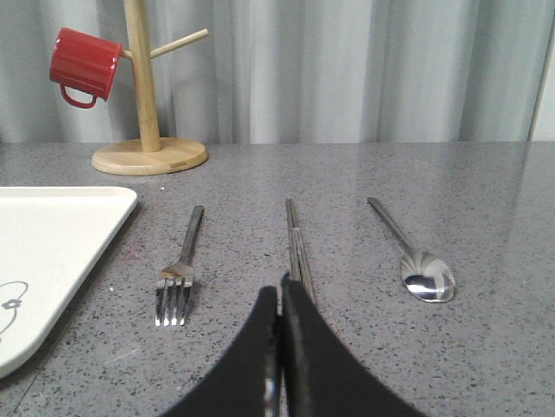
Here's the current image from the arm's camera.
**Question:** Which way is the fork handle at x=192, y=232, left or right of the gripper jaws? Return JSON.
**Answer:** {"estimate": "left"}

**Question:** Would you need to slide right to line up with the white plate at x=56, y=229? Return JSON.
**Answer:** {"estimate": false}

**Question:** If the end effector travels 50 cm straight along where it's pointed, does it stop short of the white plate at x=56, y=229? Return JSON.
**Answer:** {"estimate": false}

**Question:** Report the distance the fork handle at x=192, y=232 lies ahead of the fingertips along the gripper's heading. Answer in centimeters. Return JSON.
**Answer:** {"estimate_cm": 24.5}

